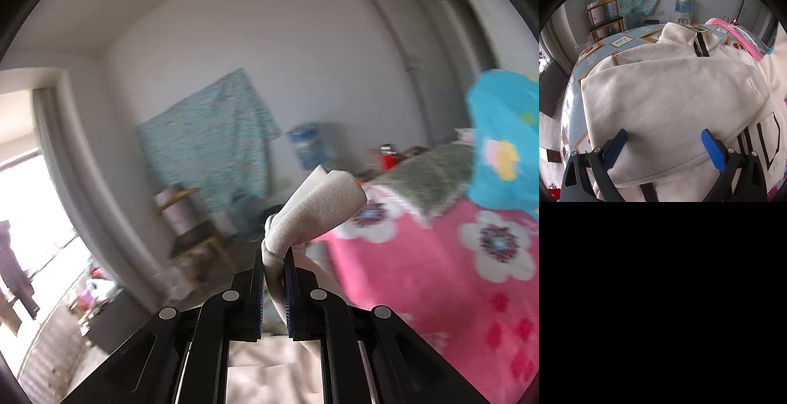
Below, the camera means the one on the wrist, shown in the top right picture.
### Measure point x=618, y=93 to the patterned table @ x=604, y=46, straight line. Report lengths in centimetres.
22.4

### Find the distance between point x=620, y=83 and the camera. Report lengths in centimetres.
13.1

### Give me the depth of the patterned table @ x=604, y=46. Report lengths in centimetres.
21.6

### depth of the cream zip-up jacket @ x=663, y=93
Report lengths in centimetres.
12.8

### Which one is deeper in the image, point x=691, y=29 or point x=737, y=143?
point x=691, y=29

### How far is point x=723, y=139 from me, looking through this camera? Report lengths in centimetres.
10.5

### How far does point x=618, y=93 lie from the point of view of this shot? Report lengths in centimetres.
12.4

